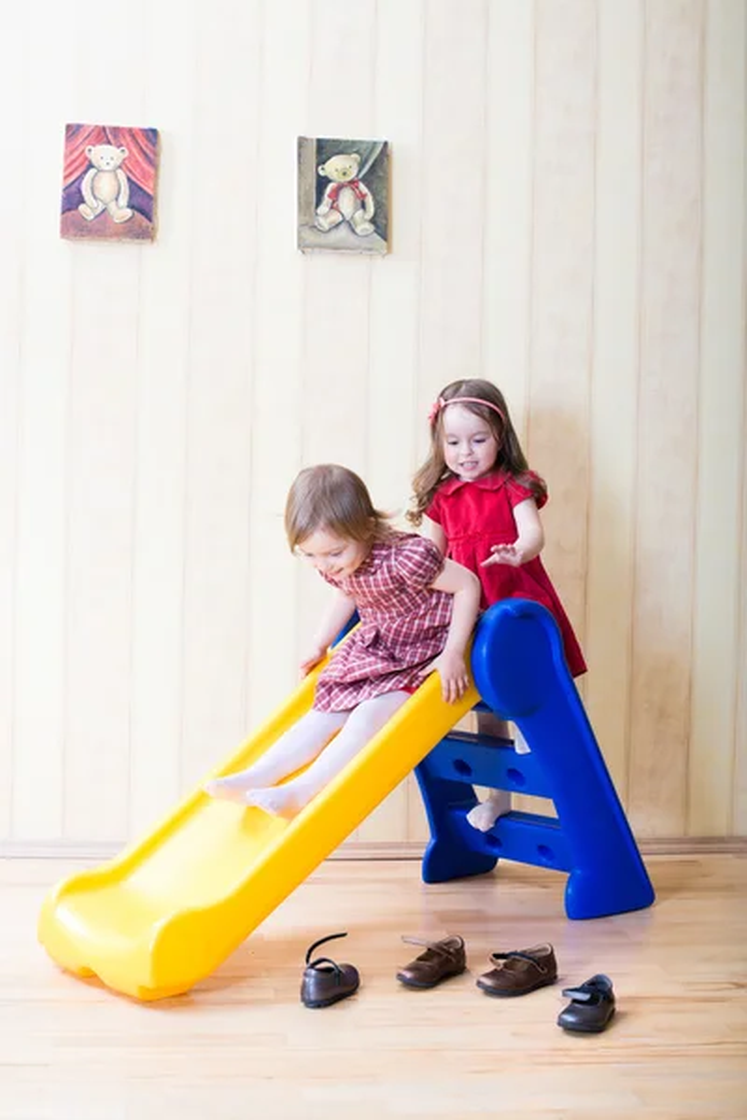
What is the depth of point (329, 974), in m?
1.895
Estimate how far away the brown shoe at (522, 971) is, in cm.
196.0
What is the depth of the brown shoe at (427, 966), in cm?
200.6
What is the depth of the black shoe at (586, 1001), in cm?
179.7
